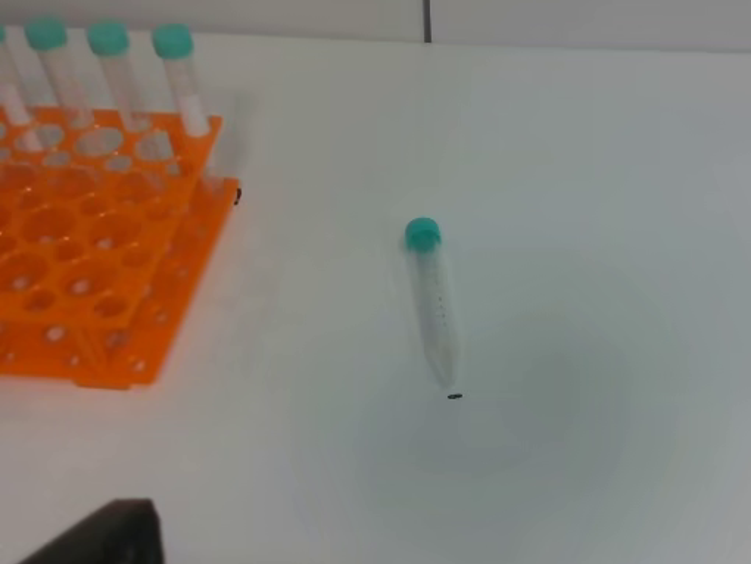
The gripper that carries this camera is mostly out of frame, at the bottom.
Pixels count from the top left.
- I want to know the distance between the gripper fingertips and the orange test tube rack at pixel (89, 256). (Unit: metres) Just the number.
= 0.404
